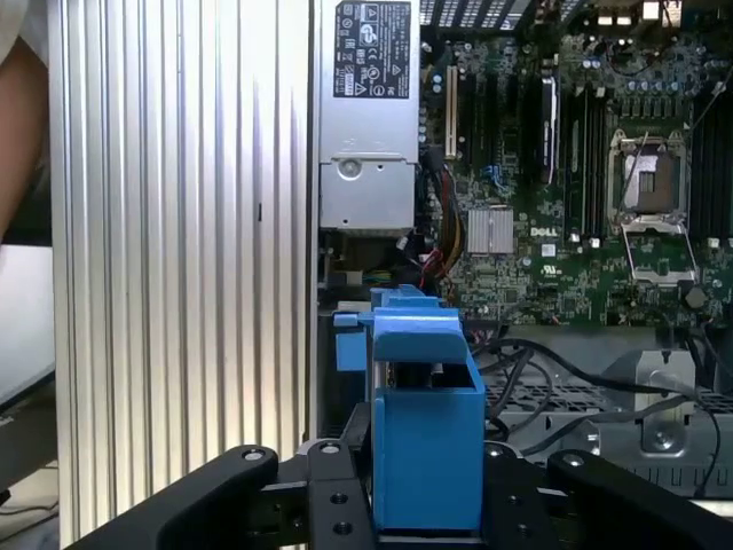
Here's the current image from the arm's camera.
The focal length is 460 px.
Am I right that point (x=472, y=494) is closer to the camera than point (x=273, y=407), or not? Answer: Yes.
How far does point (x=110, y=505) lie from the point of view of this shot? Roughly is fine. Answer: 46 cm.
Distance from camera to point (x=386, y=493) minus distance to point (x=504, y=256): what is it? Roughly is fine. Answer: -35 cm.
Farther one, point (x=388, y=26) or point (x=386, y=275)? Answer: Point (x=386, y=275).
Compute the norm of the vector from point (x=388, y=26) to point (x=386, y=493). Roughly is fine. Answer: 29 cm.
